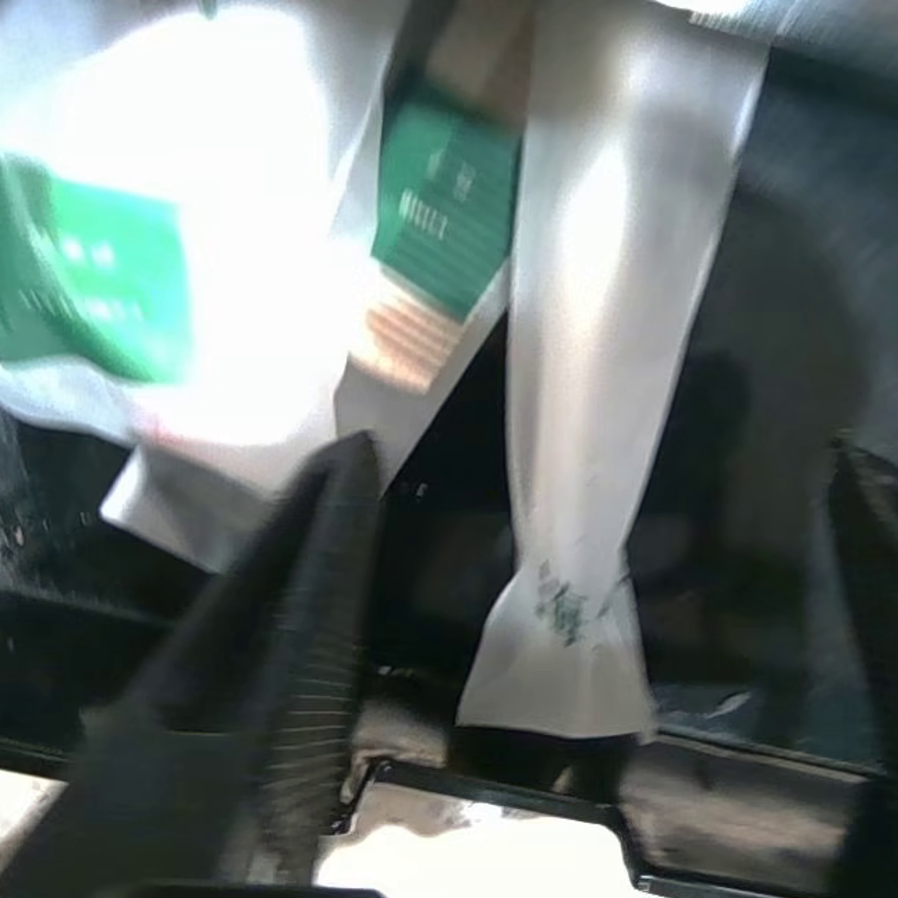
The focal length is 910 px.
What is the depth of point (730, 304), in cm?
15.8
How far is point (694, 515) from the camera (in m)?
0.169
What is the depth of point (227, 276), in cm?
13.0
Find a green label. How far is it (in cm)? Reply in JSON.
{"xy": [81, 276], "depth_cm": 12.1}
